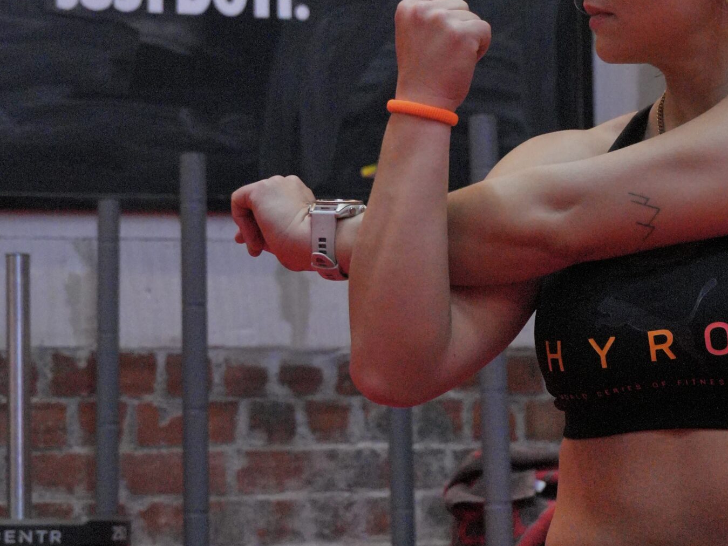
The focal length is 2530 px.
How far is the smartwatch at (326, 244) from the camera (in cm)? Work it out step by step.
Edges: (336, 199), (336, 280)
True size ≈ 6.7 cm
Size in the image = 280 - 199 = 81 px
Depth = focal length × true size / size in the image = 2530 × 6.7 / 81 = 209.3 cm
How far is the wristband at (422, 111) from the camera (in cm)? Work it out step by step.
Edges: (386, 103), (458, 119)
True size ≈ 5.8 cm
Size in the image = √((458 - 386)² + (119 - 103)²) = 74 px
Depth = focal length × true size / size in the image = 2530 × 5.8 / 74 = 198.3 cm
